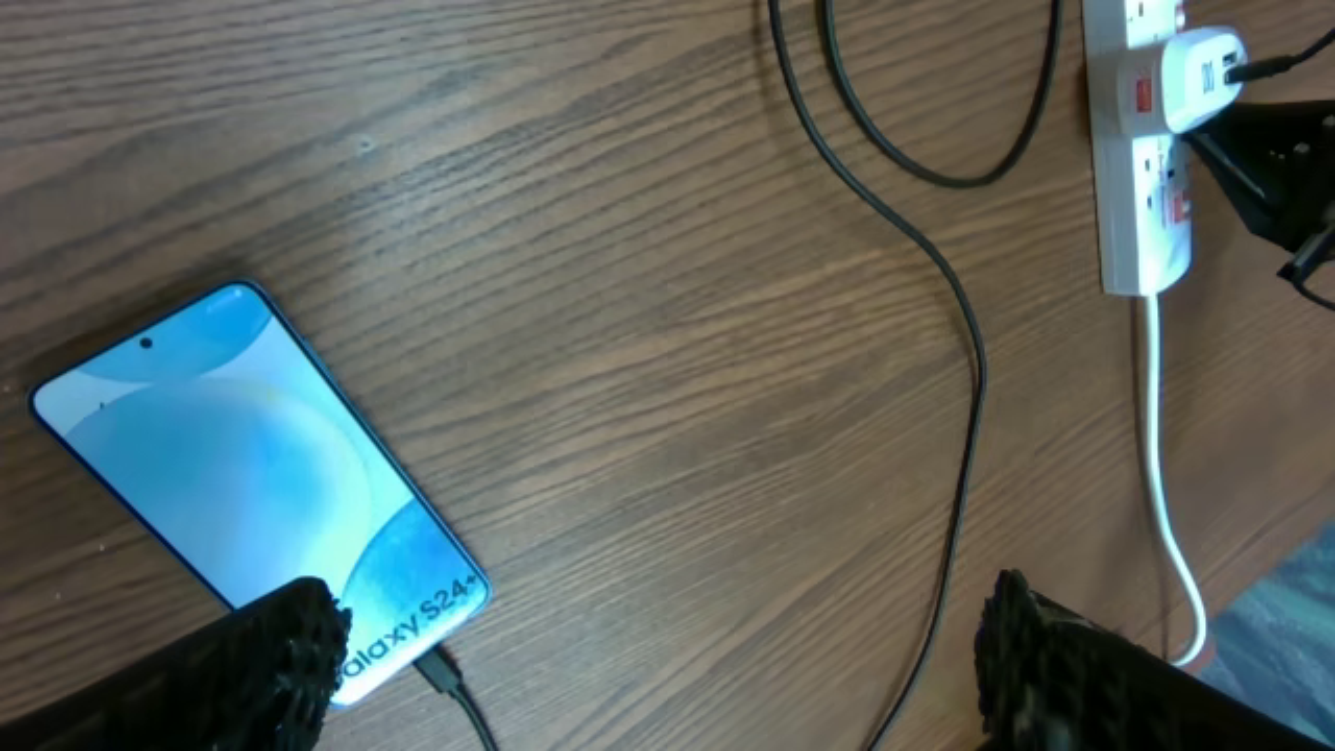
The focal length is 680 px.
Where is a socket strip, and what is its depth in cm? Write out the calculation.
Location: (1142, 201)
Edge pixels: (1094, 148), (1182, 145)
Size in the image = sqrt((1182 - 1094)^2 + (148 - 145)^2) = 88 px
Physical size ≈ 5.3 cm
Depth = focal length * physical size / size in the image = 680 * 5.3 / 88 = 41.0 cm
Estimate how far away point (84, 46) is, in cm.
20.4
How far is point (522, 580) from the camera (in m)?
0.299
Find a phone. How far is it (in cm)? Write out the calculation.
Location: (205, 418)
Edge pixels: (134, 334), (400, 666)
Size in the image = sqrt((400 - 134)^2 + (666 - 334)^2) = 425 px
Physical size ≈ 15.5 cm
Depth = focal length * physical size / size in the image = 680 * 15.5 / 425 = 24.8 cm
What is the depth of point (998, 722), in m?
0.095
